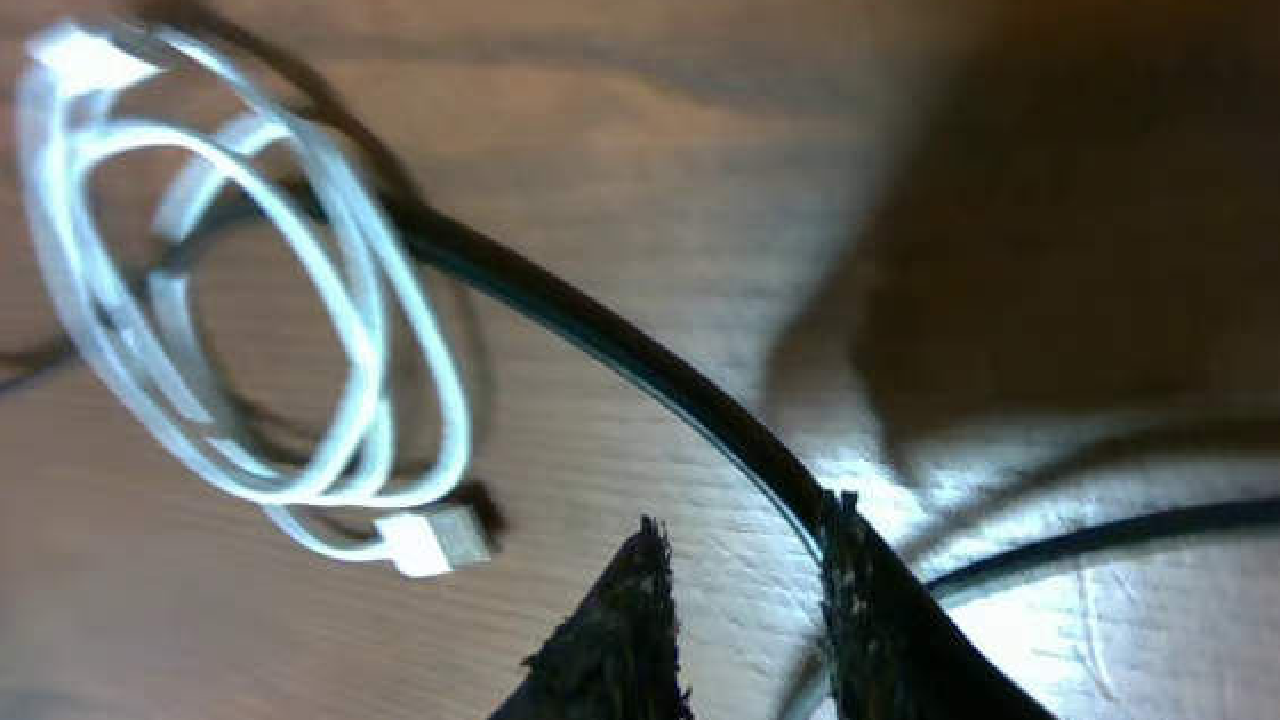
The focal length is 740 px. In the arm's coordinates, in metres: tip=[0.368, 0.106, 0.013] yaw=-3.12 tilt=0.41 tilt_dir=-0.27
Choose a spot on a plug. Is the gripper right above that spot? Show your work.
Plug: pixel (437, 542)
Spot straight below the gripper: (784, 496)
Gap right in the picture ≈ -0.072 m
Gap up in the picture ≈ -0.026 m
Picture right, in the arm's axes = (cos(yaw), sin(yaw)) = (cos(-3.12), sin(-3.12)) = (-1.000, -0.022)
Picture up, in the arm's axes = (-sin(yaw), cos(yaw)) = (0.022, -1.000)
Move = gap right × picture right + gap up × picture up = -0.072 × (-1.000, -0.022) + (-0.026) × (0.022, -1.000) = (0.071, 0.028) m
New position = tip + move = (0.368, 0.106) + (0.071, 0.028) = (0.439, 0.134) m
Length of the move = √(0.071² + 0.028²) = 0.076 m
Lined up (within 0.02 m)? 0.076 ≥ 0.02, so no
